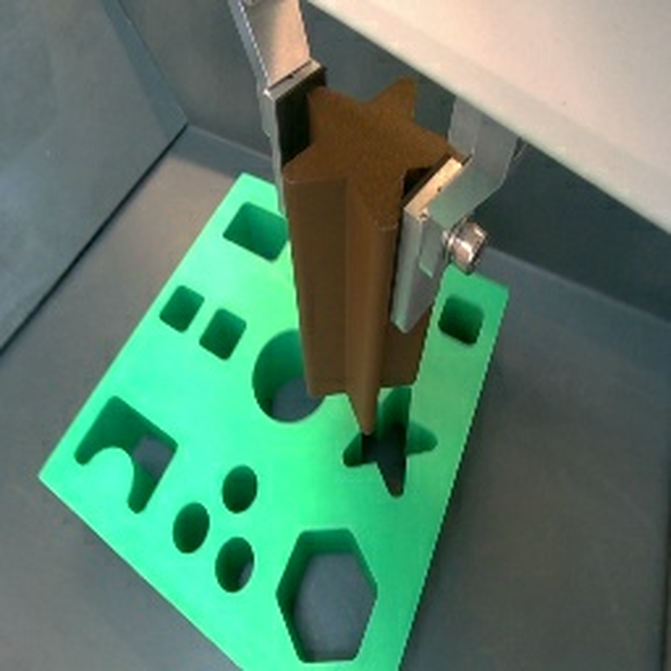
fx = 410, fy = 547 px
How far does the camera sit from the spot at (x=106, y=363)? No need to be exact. 35 centimetres
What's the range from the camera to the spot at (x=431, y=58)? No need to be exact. 8 centimetres
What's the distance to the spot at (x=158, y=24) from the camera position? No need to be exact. 42 centimetres
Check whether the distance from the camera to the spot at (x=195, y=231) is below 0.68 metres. yes
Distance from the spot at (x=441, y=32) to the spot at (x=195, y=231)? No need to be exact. 37 centimetres
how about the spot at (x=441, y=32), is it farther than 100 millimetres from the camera no
